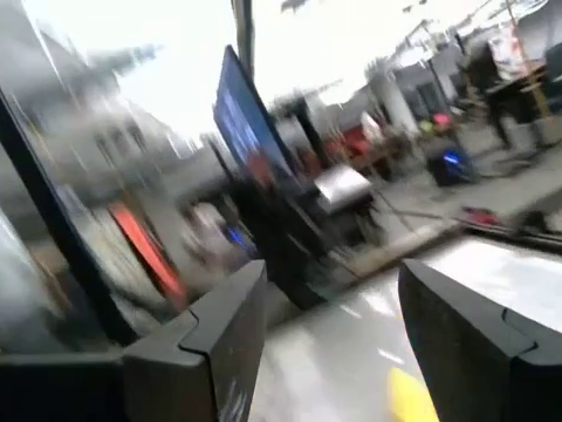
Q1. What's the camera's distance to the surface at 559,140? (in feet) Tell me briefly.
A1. Approximately 16.3 ft.

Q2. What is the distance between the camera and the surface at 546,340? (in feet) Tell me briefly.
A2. Around 0.2 ft.

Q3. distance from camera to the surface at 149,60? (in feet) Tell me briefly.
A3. Estimated at 12.1 ft.

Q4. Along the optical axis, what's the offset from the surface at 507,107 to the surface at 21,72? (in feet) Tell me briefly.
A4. Around -5.1 ft, I think.

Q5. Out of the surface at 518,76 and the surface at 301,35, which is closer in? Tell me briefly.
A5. It's the surface at 301,35.

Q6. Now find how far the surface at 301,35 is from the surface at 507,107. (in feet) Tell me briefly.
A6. Around 9.6 ft, point to point.

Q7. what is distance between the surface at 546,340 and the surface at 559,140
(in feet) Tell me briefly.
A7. I get 20.5 ft.

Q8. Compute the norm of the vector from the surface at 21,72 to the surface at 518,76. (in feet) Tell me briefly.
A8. Around 18.1 ft.

